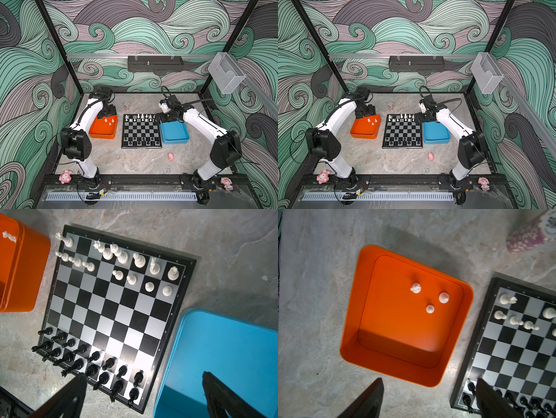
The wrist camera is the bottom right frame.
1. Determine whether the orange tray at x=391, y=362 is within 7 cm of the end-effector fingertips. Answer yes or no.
No
